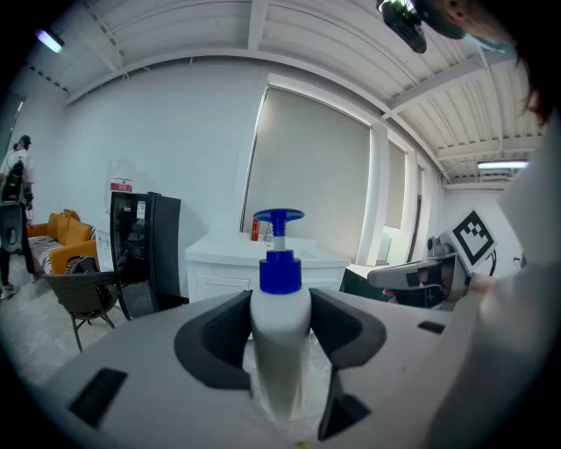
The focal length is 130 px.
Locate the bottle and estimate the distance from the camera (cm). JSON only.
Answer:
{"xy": [281, 338], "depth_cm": 7.9}

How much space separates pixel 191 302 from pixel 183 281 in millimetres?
607

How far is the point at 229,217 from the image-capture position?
3.553 feet

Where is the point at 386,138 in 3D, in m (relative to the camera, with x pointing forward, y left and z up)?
(1.441, -1.560, 1.270)

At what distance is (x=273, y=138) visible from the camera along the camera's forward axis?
1231mm

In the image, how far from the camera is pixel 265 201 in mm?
1288

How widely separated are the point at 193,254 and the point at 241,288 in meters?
0.32

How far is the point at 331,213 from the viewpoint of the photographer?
1504 mm

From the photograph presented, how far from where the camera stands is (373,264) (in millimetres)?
1588

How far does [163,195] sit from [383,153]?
2.62m

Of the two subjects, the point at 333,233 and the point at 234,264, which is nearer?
the point at 234,264

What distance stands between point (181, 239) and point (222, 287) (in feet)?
2.24

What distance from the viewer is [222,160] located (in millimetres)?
1009

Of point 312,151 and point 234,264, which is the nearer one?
point 234,264

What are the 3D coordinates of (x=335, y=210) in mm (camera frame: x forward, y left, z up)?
(1512, -655, 176)

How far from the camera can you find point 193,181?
38.16 inches

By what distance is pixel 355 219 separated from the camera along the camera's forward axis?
5.309 ft
